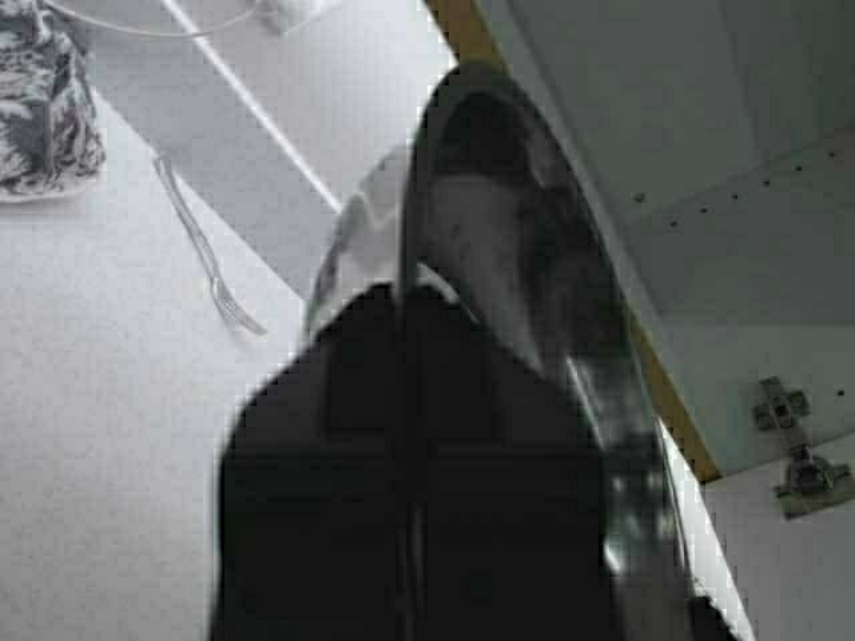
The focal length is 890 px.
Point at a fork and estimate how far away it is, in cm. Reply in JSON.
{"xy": [233, 313], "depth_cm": 74.4}
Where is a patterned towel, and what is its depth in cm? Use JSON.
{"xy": [51, 150], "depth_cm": 57.8}
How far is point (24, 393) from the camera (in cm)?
50.3
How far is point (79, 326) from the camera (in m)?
0.566
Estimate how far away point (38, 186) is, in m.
0.571
